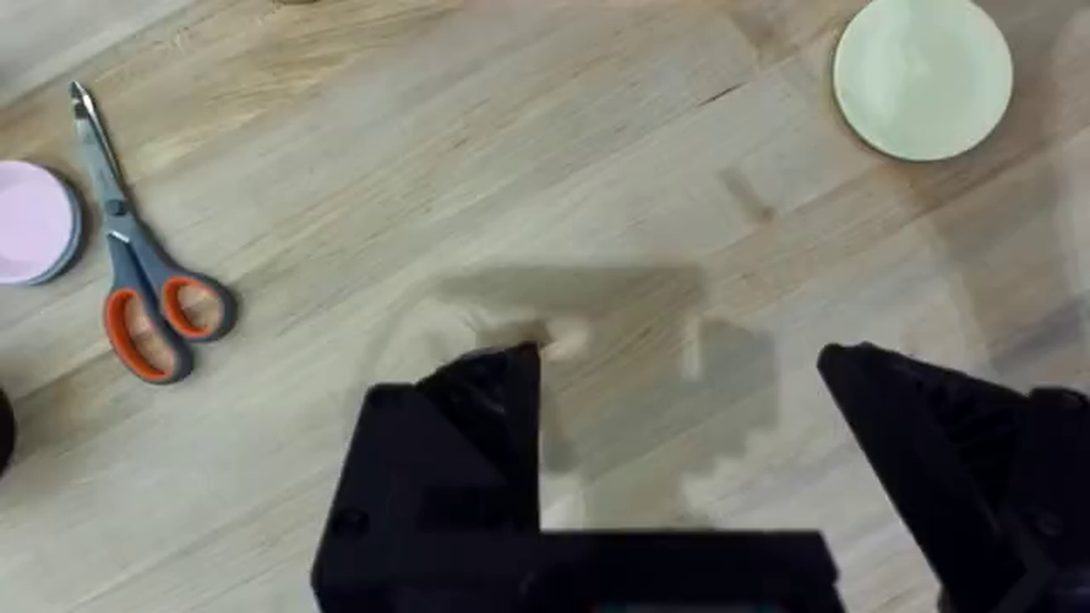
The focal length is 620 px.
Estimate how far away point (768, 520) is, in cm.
40.0
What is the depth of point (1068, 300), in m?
0.403
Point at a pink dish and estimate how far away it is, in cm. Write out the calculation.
Position in the image: (40, 210)
Edge pixels: (40, 167), (40, 281)
Apparent size = 281 - 167 = 114 px
Physical size ≈ 7.4 cm
Depth = focal length · physical size / apparent size = 620 · 7.4 / 114 = 40.2 cm
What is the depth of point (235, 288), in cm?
41.3
